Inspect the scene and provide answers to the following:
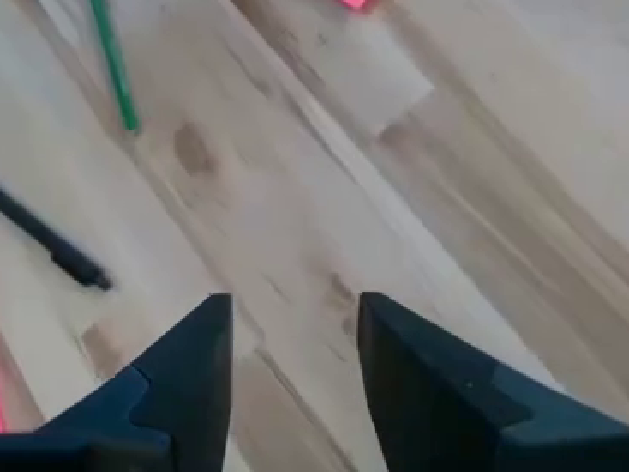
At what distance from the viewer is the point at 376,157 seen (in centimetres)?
26.1

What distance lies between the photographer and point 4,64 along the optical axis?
0.323m

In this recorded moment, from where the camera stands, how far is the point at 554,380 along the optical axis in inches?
9.22

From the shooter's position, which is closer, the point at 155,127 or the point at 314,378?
the point at 314,378

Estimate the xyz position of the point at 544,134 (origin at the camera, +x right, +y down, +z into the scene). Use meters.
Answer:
(0.096, -0.043, 0.246)

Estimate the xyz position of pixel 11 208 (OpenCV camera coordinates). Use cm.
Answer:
(-17.6, -1.6, 30.4)

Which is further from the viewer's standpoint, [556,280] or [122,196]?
[122,196]

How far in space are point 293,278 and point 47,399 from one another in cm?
15.3

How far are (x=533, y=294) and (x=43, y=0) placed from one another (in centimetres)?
31.8

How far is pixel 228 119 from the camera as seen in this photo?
281 millimetres

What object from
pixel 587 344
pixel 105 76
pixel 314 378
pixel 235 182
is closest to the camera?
pixel 587 344

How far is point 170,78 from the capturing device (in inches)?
11.52

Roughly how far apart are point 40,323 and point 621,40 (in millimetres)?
312

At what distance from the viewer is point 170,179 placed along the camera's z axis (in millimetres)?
285

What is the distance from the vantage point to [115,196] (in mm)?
292

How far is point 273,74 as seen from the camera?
0.279 meters

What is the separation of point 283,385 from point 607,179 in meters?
0.162

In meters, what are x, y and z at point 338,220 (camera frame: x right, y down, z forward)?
(0.010, -0.007, 0.262)

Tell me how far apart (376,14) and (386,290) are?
13.2 cm

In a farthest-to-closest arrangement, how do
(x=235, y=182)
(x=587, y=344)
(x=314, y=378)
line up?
(x=235, y=182) > (x=314, y=378) > (x=587, y=344)

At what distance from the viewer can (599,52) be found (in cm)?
24.5

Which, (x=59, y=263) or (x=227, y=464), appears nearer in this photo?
(x=227, y=464)

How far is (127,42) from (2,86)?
0.091 m
